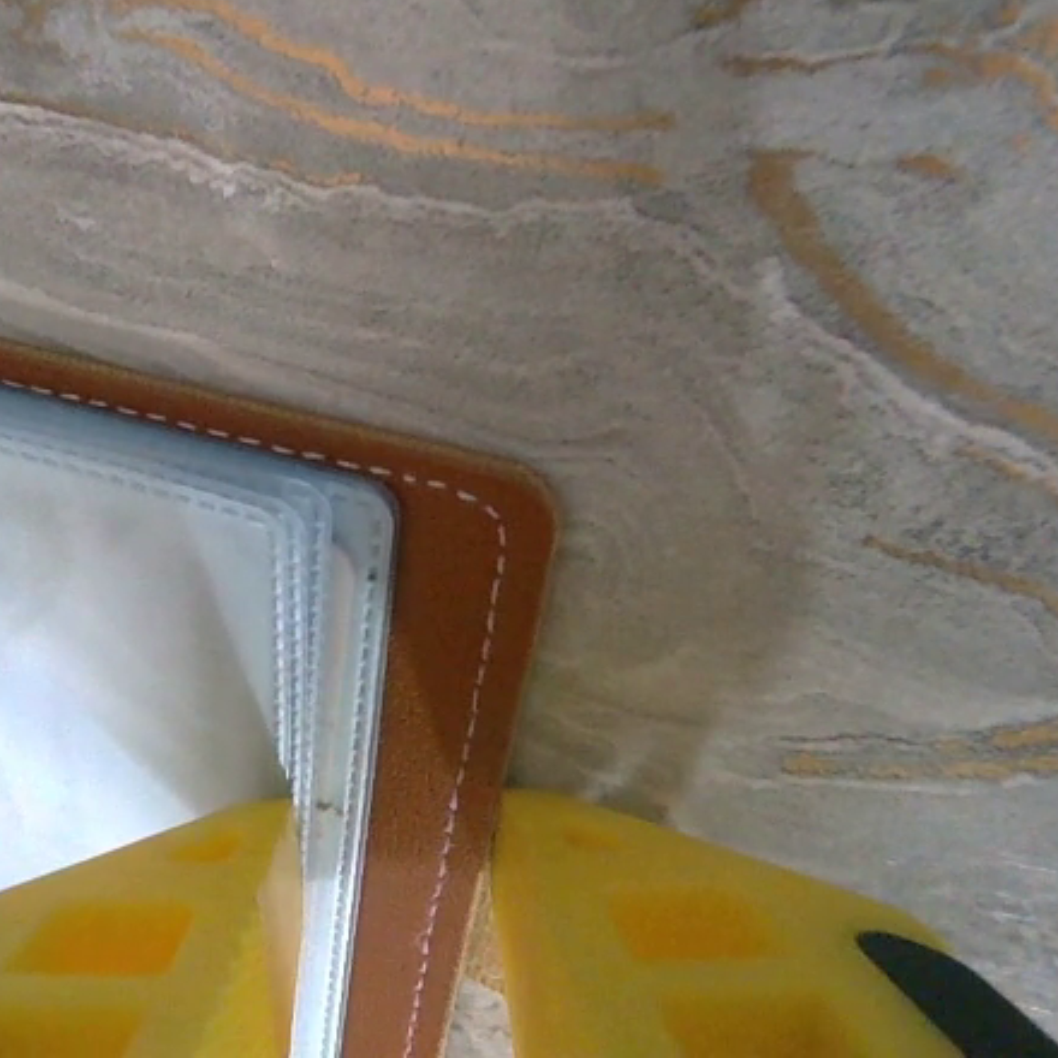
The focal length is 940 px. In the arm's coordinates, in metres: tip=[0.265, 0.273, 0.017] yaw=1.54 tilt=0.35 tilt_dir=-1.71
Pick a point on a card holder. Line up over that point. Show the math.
Card holder: at (460, 607)
Going straight down, the gripper lands at: (401, 837)
Error right in the image ~ 0.006 m
Error up in the image ~ 0.028 m
Image right, in the arm's axes = (cos(yaw), sin(yaw)) = (cos(1.54), sin(1.54)) = (0.031, 1.000)
Image up, in the arm's axes = (-sin(yaw), cos(yaw)) = (-1.000, 0.031)
Move = error right * image right + error up * image up = 0.006 * (0.031, 1.000) + 0.028 * (-1.000, 0.031) = (-0.028, 0.007) m
New position = tip + move = (0.265, 0.273) + (-0.028, 0.007) = (0.237, 0.280) m
Distance to move = sqrt((-0.028)**2 + 0.007**2) = 0.029 m
Lined up before moving (within 0.02 m)? 0.029 >= 0.02, so no
